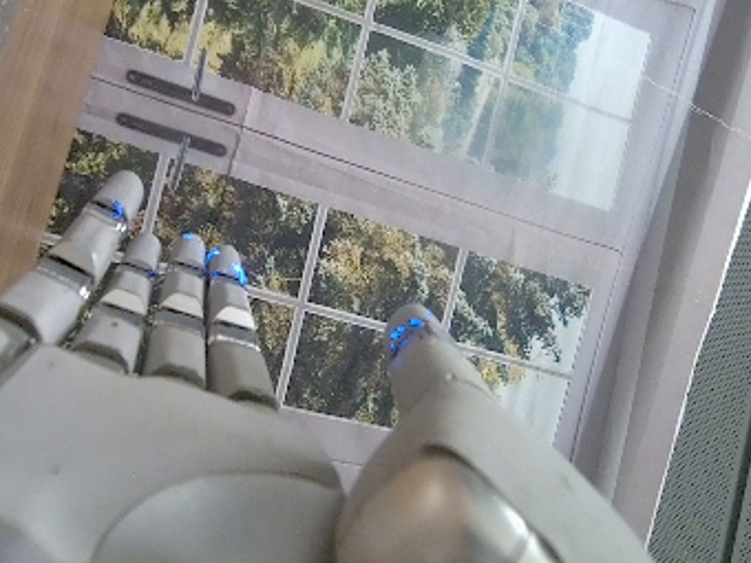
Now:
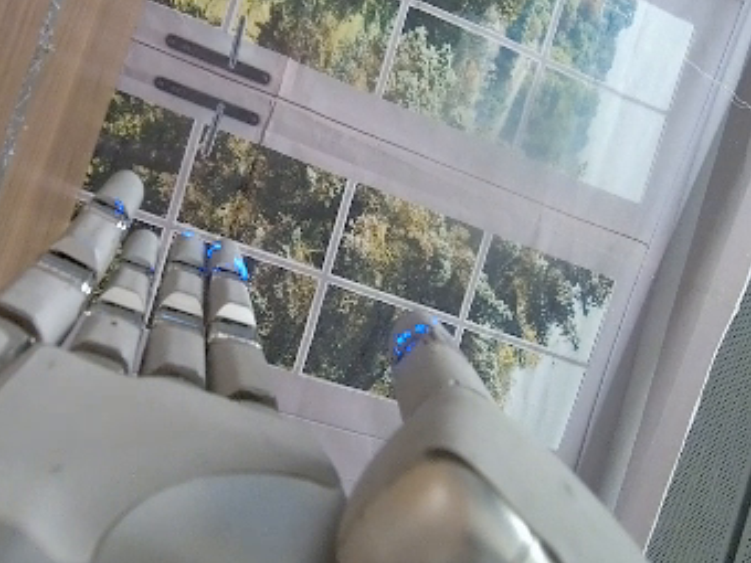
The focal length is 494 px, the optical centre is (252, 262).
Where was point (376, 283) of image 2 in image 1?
[354, 308]
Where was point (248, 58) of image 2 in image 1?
[211, 90]
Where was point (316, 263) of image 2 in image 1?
[292, 292]
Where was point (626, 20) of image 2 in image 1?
[584, 33]
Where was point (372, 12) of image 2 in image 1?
[333, 37]
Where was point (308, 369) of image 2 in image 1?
[289, 401]
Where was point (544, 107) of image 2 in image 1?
[510, 122]
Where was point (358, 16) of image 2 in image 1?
[320, 42]
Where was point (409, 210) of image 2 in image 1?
[383, 232]
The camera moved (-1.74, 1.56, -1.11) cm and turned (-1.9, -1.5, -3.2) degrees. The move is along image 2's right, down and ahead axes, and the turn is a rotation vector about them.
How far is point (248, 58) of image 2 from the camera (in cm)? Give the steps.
In image 1: (211, 90)
Lens distortion: small, but non-square pixels can throw off triangulation
Depth: about 58.2 cm
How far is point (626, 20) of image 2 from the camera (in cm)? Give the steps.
In image 1: (584, 33)
Lens distortion: small, but non-square pixels can throw off triangulation
Depth: about 65.7 cm
